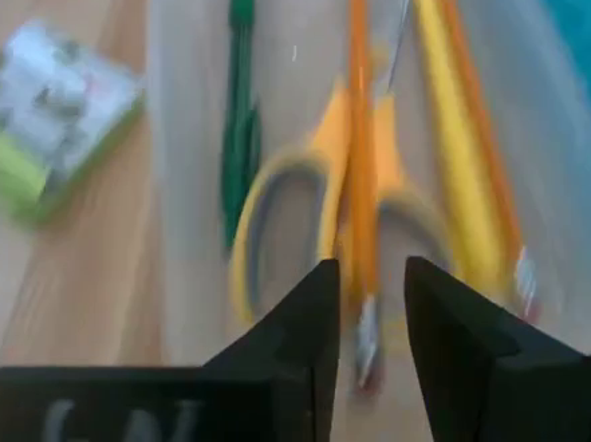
1. How much distance separates the camera from the scissors at (x=299, y=201)?
around 159 millimeters
2. Distance and direction, both horizontal and vertical, from the gripper's aim to the scissors at (x=299, y=201)?
left: 22 millimeters and up: 0 millimeters
